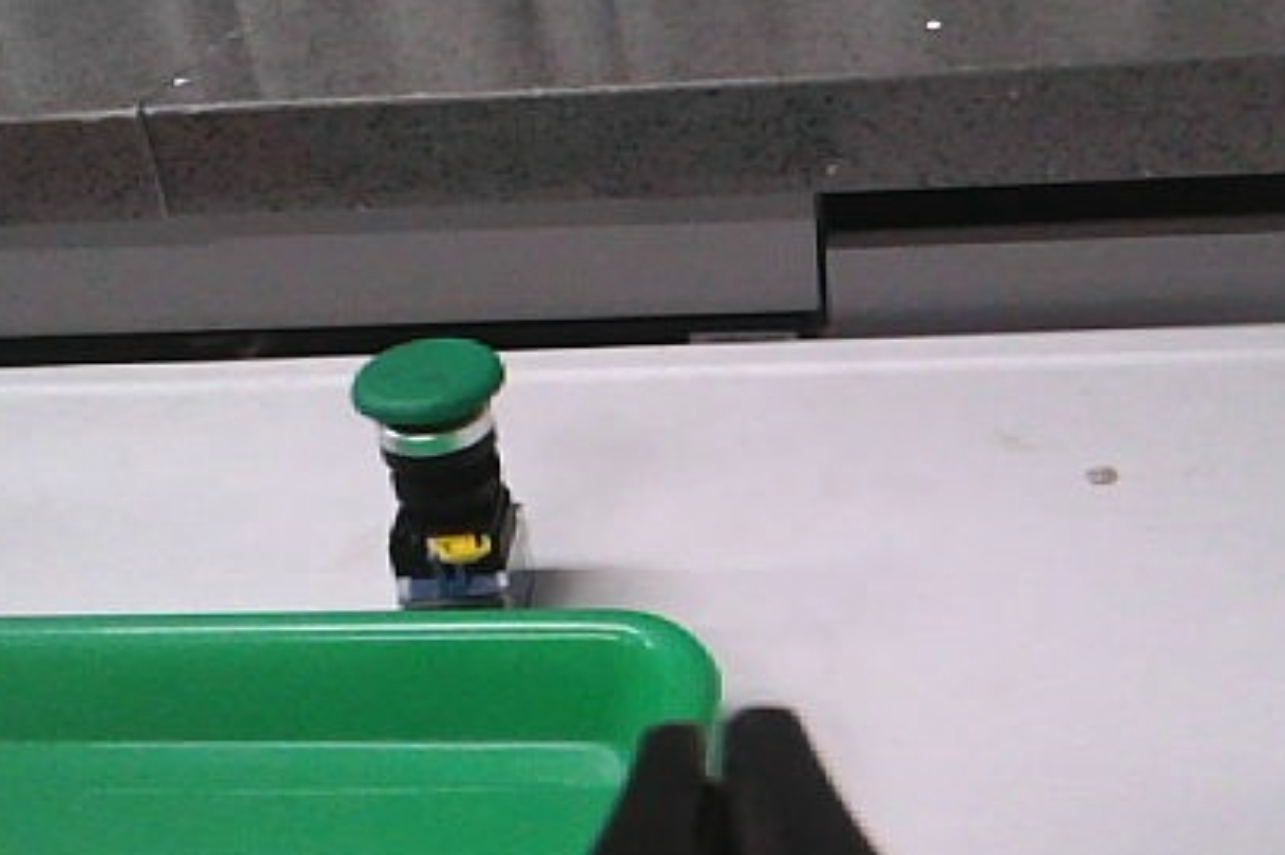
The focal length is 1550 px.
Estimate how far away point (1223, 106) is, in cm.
48.9
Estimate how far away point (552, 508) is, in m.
0.476
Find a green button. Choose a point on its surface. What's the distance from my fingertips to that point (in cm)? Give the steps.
Where the fingertips would meet: pixel (745, 837), depth ≈ 11.7 cm
Green button: pixel (422, 384), depth ≈ 38.7 cm
Forward = object depth − fingertip depth = 38.7 − 11.7 = 27.0 cm
Right of the fingertips ≈ -7.3 cm
Down from the fingertips ≈ -3.8 cm
Distance = √(forward² + right² + down²) = √(27.0² + (-7.3)² + (-3.8)²) = 28.2 cm
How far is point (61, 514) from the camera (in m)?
0.499
